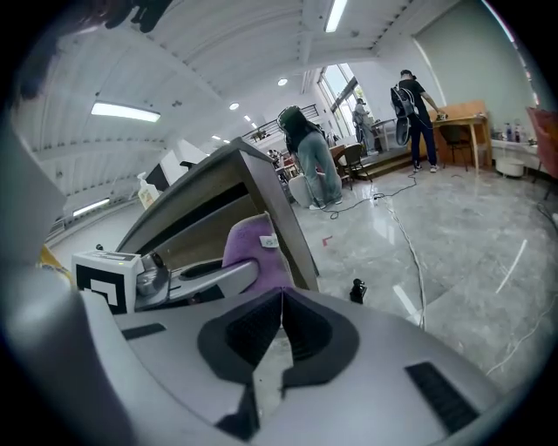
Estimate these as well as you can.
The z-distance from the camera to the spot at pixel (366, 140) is 273 centimetres.
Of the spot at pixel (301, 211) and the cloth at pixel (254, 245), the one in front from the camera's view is the cloth at pixel (254, 245).
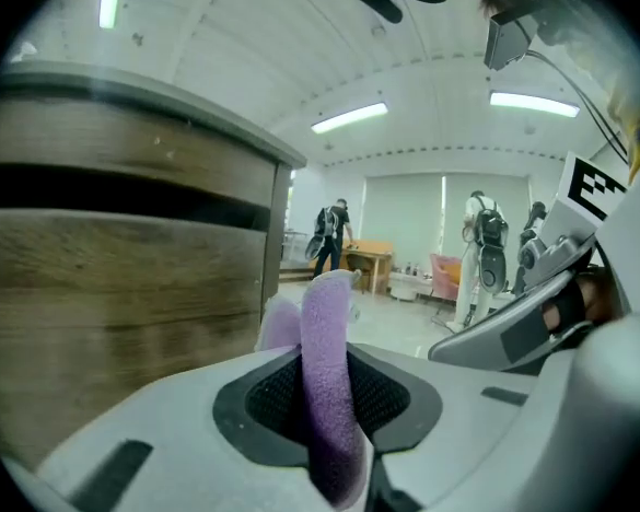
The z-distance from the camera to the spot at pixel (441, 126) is 192 centimetres.
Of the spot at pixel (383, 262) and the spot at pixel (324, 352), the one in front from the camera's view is the spot at pixel (324, 352).
